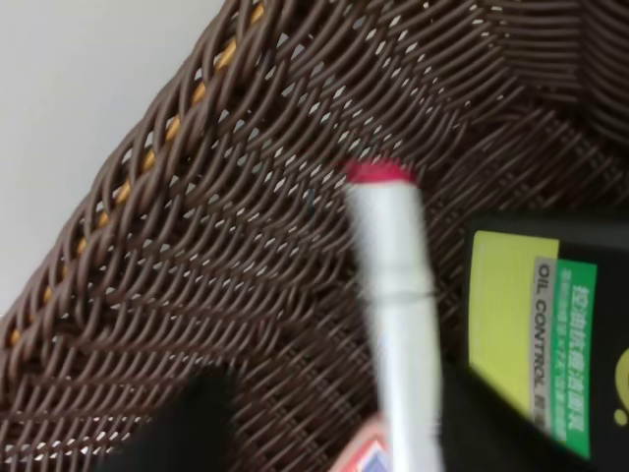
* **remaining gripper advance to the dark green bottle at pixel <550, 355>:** 0.01 m
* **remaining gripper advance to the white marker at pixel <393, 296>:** 0.05 m
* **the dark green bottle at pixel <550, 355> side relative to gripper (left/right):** right
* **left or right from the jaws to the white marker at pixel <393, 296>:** right
